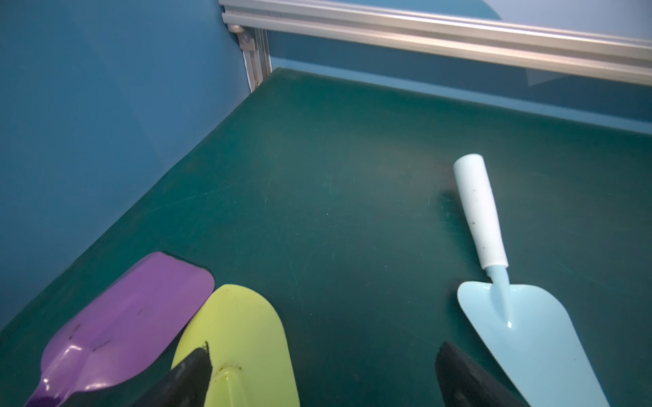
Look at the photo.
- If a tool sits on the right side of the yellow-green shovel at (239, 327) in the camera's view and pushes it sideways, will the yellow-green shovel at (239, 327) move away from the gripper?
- Yes.
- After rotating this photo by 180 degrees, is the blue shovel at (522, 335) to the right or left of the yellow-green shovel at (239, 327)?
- Left.
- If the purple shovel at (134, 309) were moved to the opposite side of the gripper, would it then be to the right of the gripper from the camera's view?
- Yes.
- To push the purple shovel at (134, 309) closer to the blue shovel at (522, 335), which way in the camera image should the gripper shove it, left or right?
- Right.
